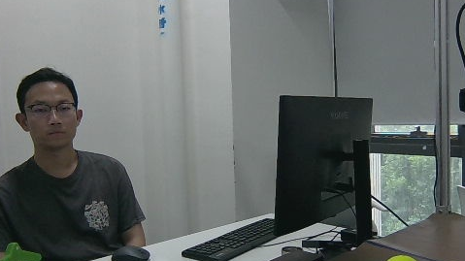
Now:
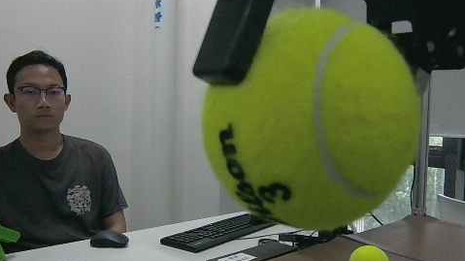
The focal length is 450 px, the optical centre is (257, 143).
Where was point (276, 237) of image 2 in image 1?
[299, 243]
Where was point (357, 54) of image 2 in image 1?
moved
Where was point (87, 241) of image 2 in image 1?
[108, 257]
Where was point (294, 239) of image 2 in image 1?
[318, 245]
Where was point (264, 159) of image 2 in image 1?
moved
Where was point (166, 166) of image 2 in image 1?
[180, 172]
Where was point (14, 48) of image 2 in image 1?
[22, 68]
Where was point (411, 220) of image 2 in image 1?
[436, 219]
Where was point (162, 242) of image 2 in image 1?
[184, 254]
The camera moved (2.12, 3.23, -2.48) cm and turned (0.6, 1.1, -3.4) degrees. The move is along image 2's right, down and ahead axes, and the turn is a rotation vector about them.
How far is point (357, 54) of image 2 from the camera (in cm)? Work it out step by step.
In image 1: it moved, so can't triangulate
Depth ≈ 13.6 cm
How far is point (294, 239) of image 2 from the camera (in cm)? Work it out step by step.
In image 1: (318, 245)
Lens distortion: small
Corrected for the turn = (318, 245) rotated by (-0.6, -1.1, 3.4) degrees = (303, 253)
Disparity in y = 253 - 239 = 14 px
Pixels from centre = 253 - 143 = 110 px
Depth = (focal length · move down - pixels from centre · move ahead) / disparity = (450 · 3.23 - 110 · (-2.48)) / 14 = (1453.5 - (-272.8)) / 14 = 1726.3 / 14 = 123.3 cm
